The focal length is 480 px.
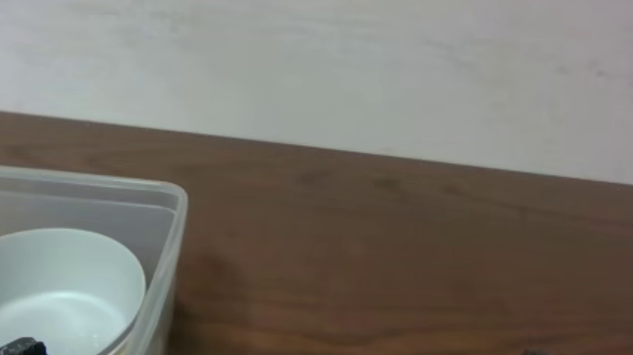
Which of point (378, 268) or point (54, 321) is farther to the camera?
point (378, 268)

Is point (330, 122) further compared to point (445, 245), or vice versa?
point (330, 122)

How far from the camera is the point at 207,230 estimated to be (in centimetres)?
42.6

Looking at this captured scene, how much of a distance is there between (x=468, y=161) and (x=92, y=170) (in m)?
0.44

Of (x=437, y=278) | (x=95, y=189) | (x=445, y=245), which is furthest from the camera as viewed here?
(x=445, y=245)

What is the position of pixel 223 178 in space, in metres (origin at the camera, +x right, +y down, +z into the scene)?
(-0.101, 0.002, 0.516)

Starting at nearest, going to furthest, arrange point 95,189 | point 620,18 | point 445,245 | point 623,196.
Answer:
1. point 95,189
2. point 445,245
3. point 620,18
4. point 623,196

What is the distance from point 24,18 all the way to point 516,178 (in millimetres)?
612

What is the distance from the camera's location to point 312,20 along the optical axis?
536 mm

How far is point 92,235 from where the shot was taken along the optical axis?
276 millimetres

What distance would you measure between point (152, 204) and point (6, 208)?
0.300 ft

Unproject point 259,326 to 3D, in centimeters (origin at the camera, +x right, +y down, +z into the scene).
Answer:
(-4.1, 10.5, 33.3)

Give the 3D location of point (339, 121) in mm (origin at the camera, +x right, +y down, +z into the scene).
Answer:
(26, -67, 592)

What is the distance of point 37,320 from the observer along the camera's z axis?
0.28 metres

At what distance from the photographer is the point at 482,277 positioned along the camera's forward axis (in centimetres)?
42.3

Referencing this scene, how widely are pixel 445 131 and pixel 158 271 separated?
17.68 inches

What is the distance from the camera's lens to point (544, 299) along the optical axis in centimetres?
40.8

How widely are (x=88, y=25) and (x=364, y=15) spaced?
309 millimetres

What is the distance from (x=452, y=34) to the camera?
54.9cm

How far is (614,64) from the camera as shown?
571 mm

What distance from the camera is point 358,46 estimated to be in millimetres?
551

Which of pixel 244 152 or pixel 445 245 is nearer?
pixel 445 245

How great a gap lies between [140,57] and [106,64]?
0.145ft
